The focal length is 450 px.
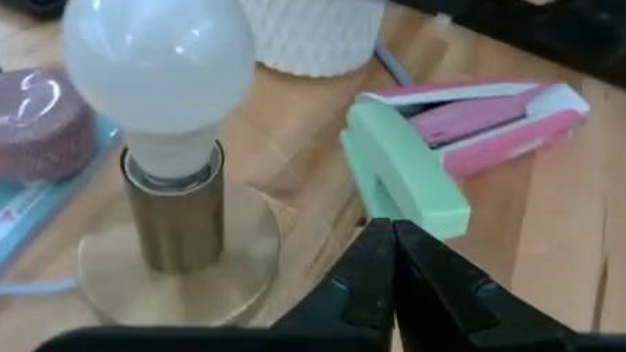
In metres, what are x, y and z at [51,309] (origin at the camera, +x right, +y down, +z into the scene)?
(-0.119, 0.061, 0.213)

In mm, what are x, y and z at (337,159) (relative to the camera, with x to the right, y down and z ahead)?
(17, -11, 302)

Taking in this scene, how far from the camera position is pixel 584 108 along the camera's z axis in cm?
32.6

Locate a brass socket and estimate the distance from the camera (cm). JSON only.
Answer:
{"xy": [172, 204], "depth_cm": 18.8}

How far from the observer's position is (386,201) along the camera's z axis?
0.879 ft

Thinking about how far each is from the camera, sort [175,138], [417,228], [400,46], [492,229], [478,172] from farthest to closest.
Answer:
[400,46] > [478,172] > [492,229] > [175,138] > [417,228]

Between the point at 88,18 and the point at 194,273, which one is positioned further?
the point at 194,273

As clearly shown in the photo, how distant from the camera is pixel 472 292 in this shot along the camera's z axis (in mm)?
67

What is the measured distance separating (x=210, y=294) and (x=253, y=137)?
0.12 m

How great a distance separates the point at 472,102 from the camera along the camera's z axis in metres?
0.32

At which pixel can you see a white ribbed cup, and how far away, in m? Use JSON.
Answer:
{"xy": [306, 23], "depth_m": 0.315}

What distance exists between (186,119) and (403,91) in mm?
204

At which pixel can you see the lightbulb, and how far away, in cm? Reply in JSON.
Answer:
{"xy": [158, 45], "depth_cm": 13.2}

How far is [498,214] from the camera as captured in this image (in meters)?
0.29

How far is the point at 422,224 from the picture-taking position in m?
0.22

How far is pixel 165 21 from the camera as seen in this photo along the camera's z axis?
132 millimetres

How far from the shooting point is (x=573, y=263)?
27.4 cm

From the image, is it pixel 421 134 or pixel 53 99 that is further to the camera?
pixel 421 134

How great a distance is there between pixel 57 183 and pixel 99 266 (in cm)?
5.7

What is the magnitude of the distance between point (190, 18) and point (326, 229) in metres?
0.16
